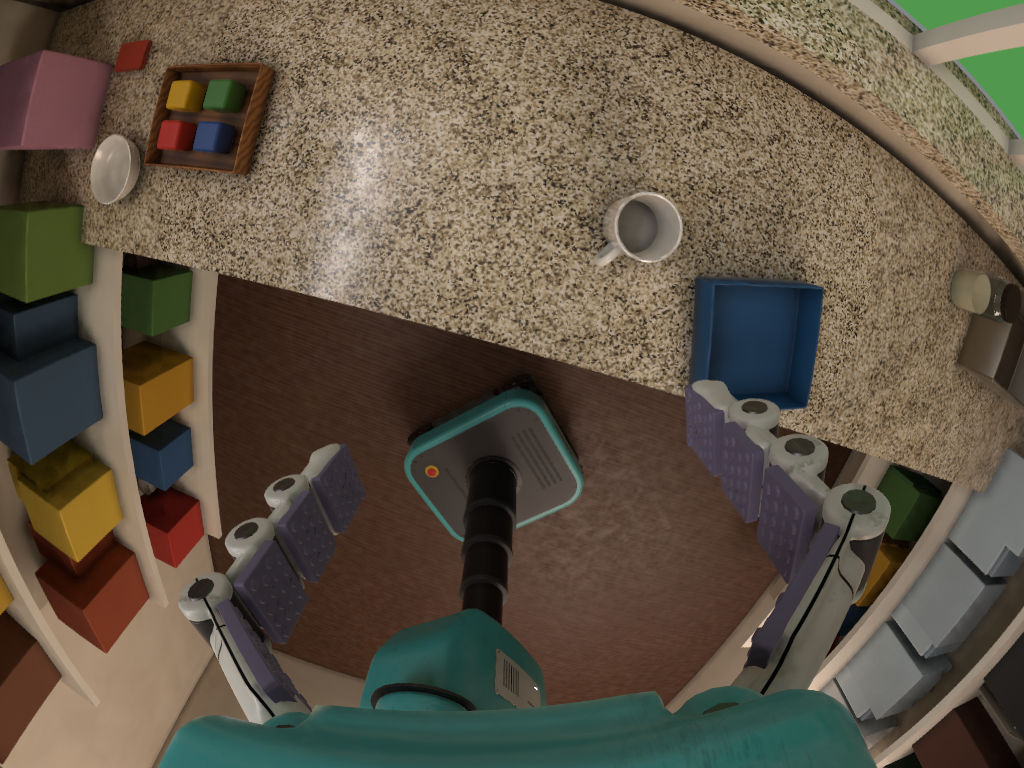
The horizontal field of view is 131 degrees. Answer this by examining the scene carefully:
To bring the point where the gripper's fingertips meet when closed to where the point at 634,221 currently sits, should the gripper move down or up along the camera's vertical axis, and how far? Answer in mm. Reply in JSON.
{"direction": "up", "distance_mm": 253}

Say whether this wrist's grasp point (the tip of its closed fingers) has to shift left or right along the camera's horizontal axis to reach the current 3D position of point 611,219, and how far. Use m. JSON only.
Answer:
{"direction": "right", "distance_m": 0.126}

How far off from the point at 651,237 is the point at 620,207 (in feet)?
0.388

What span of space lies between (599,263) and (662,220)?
123mm

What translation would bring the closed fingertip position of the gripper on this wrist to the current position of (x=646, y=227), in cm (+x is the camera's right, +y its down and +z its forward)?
(19.2, -24.6, 45.1)

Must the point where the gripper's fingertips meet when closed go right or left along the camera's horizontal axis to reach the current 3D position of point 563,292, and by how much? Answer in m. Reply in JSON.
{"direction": "right", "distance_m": 0.074}

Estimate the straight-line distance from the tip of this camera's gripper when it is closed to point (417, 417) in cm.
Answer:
162.3

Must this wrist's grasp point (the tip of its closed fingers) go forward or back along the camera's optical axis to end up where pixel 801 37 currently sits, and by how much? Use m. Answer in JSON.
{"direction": "forward", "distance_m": 0.164}

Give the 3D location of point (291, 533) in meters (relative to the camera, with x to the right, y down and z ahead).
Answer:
(-0.060, 0.040, 0.107)

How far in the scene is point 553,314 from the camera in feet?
2.140

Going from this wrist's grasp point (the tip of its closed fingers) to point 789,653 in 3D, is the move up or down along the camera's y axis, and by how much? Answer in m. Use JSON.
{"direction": "down", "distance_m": 0.019}

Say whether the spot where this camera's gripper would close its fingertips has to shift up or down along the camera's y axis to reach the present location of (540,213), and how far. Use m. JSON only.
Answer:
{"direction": "up", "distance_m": 0.262}

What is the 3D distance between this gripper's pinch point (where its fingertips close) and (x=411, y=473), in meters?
1.464

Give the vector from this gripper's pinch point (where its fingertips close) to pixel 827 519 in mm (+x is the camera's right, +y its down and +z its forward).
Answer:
(59, 6, -80)

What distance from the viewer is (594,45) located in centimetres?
51.0

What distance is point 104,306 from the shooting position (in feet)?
2.264

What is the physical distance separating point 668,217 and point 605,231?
0.297 ft

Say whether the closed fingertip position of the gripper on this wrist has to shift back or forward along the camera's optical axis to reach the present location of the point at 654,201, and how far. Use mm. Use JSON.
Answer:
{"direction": "forward", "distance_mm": 392}

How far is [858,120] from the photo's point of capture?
51.7 centimetres

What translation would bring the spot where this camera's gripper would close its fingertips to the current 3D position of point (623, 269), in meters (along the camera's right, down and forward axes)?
(0.162, -0.188, 0.479)
